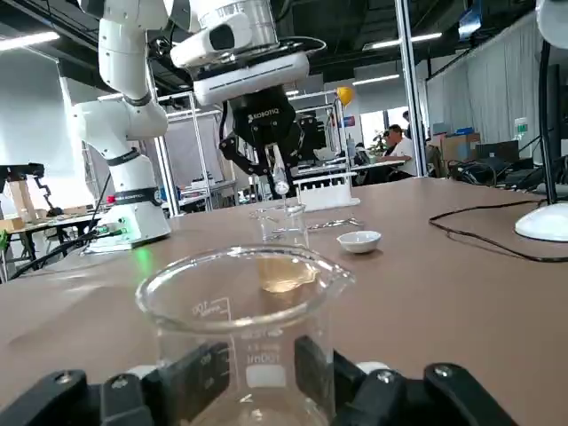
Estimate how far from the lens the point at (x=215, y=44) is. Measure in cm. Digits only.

31.2

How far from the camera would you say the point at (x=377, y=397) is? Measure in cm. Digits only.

9.6

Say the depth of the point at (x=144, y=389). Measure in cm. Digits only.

10.4

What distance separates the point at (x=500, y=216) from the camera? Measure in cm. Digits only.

63.2

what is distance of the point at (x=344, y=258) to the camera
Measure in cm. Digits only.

52.5

